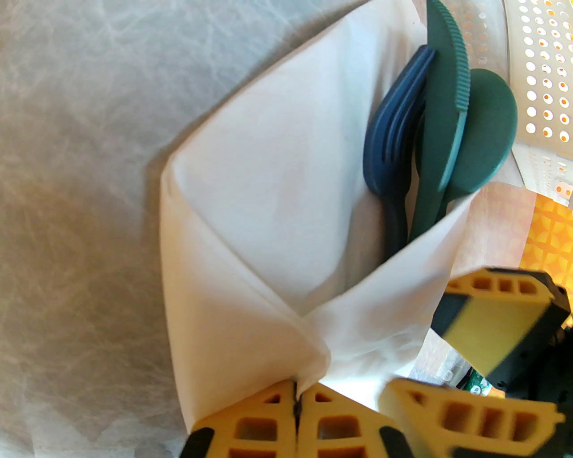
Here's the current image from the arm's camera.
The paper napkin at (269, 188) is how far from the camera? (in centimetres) It's roughly 6.1 centimetres from the lens.
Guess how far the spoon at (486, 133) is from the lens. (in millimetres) It's roughly 60 millimetres from the lens.
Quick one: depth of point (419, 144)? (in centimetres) I'd say 7.7 centimetres.
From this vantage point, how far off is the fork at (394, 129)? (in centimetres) The fork at (394, 129) sits about 7.2 centimetres away.
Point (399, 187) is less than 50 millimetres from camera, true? nope
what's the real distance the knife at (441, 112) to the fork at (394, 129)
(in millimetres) About 14 millimetres apart.
